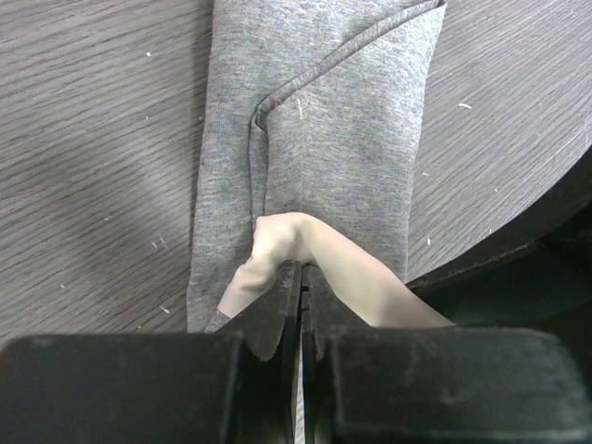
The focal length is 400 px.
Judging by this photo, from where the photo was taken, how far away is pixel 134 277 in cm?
13.1

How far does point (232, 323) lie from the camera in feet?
0.295

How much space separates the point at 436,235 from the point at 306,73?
102 millimetres

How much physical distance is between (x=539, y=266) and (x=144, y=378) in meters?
0.101

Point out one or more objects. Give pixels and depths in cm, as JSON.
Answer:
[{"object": "grey underwear", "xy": [330, 139], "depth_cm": 15.5}]

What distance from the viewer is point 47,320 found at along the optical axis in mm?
119

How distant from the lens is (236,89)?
0.468 feet

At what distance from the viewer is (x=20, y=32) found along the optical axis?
0.116m

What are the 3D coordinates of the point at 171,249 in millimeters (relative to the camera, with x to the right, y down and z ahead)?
(-42, 9, 136)

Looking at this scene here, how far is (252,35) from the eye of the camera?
0.145 m

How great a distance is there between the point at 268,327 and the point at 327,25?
0.128m

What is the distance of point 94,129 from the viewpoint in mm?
125

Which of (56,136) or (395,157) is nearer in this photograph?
(56,136)

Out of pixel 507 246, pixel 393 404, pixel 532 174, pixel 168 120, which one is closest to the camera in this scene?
pixel 393 404

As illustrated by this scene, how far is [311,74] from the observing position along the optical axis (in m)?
0.156

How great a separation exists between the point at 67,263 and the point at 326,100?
10.6 centimetres

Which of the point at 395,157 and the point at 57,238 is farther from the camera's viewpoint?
the point at 395,157

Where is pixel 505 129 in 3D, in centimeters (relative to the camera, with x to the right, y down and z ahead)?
(12.1, -5.3, 22.7)
